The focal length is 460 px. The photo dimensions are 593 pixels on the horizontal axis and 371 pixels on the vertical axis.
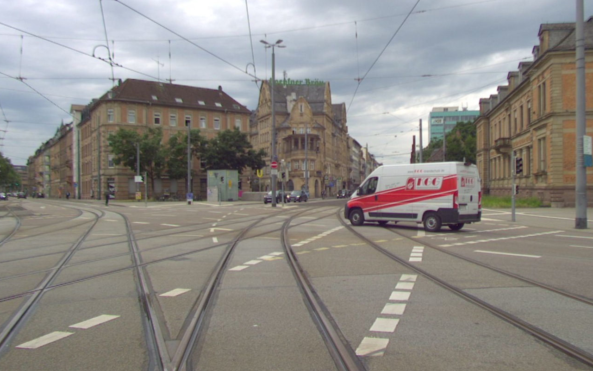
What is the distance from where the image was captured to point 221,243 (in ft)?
40.3

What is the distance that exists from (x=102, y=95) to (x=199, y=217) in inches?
2347

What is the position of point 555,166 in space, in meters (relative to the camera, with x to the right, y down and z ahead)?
(18.28, -1.31, 31.59)

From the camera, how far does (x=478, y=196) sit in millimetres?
15008

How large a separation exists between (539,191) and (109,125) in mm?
62834

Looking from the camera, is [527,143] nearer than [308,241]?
No

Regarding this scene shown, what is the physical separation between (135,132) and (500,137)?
4793cm

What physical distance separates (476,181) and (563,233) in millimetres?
3422

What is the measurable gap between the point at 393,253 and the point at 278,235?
15.8 feet

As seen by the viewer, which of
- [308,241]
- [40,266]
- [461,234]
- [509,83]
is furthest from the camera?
[509,83]

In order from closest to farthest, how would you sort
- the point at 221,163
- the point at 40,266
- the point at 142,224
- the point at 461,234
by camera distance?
1. the point at 40,266
2. the point at 461,234
3. the point at 142,224
4. the point at 221,163

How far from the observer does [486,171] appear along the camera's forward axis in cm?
1563

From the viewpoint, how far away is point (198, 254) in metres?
10.5

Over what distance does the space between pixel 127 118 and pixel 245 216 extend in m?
57.5

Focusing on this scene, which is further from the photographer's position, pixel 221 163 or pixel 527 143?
pixel 221 163

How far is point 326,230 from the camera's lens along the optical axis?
15.7m

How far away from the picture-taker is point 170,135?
69.4 m

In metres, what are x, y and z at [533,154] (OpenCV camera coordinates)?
(19.45, -2.47, 36.81)

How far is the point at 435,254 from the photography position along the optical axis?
979 cm

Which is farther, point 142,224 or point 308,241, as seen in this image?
point 142,224

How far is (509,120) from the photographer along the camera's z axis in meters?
49.3

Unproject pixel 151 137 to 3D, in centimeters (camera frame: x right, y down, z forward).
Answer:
(-2006, -646, 6541)

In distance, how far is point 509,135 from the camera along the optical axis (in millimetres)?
47339
